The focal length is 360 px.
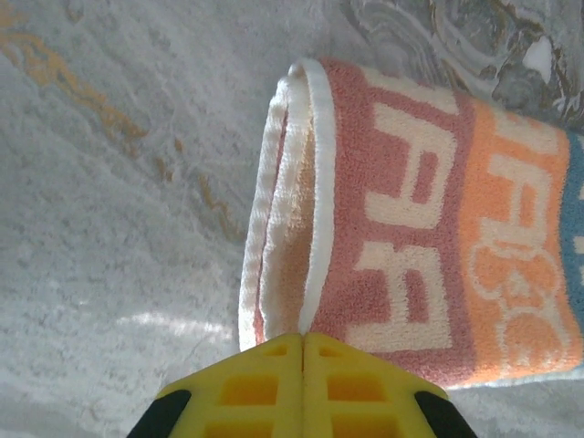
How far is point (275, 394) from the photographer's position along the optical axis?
0.232 ft

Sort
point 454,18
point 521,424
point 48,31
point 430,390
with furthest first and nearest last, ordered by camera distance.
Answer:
point 521,424, point 454,18, point 48,31, point 430,390

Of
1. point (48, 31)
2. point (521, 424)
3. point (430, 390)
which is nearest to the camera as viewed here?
point (430, 390)

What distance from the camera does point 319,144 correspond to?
0.330 ft

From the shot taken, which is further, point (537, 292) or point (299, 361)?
point (537, 292)

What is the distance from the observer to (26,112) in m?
0.103

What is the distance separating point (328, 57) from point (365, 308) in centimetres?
8.6

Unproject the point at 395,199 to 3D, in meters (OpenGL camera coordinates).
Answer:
(0.033, 0.007, -0.118)

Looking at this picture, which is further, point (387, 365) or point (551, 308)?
point (551, 308)

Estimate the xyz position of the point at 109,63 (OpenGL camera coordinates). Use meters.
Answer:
(-0.057, 0.048, -0.108)

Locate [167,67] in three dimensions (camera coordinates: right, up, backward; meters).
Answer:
(-0.041, 0.049, -0.114)

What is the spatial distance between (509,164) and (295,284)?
0.103m

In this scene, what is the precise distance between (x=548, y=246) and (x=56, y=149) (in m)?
0.191

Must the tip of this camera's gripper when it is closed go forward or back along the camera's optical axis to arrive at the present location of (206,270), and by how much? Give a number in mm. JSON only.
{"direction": "forward", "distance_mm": 38}

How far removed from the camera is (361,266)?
4.34 inches

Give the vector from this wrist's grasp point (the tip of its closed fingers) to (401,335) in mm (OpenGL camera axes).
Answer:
(31, -1, -17)

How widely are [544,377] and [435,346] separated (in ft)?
0.211

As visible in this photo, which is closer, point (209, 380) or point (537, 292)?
point (209, 380)

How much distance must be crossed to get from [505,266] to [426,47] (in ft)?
0.310

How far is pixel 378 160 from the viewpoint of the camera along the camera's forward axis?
115 millimetres

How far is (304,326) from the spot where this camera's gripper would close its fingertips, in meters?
0.007

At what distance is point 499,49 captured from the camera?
161 millimetres

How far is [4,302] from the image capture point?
11.0cm

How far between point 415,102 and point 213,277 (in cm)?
9.5

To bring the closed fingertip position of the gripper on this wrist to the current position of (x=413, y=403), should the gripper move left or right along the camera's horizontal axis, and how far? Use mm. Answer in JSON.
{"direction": "right", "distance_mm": 18}

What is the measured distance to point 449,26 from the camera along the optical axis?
15.0 cm

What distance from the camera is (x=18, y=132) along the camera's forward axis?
0.103 m
